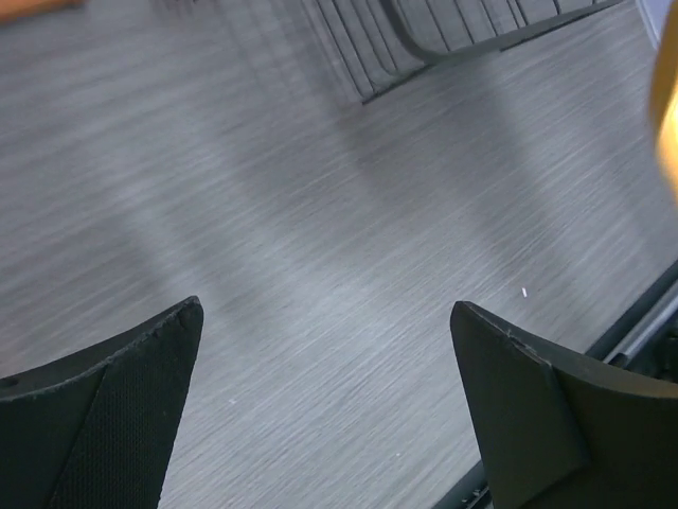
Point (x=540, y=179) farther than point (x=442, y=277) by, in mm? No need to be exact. 55
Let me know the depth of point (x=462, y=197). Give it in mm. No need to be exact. 377
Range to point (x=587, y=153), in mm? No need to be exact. 449
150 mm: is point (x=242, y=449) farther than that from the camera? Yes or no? yes
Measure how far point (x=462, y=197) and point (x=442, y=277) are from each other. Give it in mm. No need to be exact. 76
